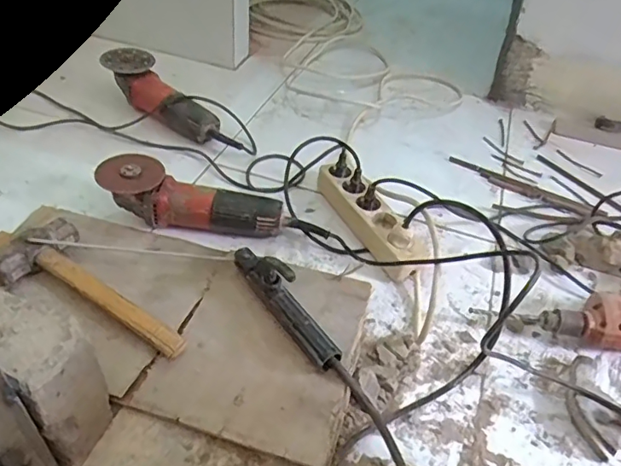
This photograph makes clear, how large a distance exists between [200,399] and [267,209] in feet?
0.963

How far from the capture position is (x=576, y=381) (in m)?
0.609

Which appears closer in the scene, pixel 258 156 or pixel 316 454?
pixel 316 454

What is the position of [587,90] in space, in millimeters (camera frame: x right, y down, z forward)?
(617, -318, 1141)

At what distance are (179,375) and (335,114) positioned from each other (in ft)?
2.183

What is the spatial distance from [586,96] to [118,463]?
3.860 feet

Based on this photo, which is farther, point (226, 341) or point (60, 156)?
point (60, 156)

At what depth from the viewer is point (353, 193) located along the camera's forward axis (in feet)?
2.637

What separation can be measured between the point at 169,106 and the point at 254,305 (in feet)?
1.544

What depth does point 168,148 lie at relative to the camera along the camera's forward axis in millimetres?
930

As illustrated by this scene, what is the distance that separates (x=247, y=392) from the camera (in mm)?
553

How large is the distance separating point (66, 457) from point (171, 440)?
99mm

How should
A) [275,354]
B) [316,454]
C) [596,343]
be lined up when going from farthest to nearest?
[596,343], [275,354], [316,454]

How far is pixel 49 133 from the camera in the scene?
3.042ft

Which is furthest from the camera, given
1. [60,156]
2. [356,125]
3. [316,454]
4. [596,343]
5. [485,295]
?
[356,125]

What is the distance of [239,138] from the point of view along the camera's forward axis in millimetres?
957

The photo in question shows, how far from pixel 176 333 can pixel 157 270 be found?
0.129m

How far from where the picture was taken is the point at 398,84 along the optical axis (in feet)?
3.902

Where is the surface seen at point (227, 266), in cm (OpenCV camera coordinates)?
(-11.1, 4.5, 68.1)

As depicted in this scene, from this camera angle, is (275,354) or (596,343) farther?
(596,343)

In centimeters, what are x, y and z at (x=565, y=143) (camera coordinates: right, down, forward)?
(53.4, -18.7, 107.5)

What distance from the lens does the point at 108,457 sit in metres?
0.513

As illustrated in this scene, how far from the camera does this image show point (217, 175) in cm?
88.6
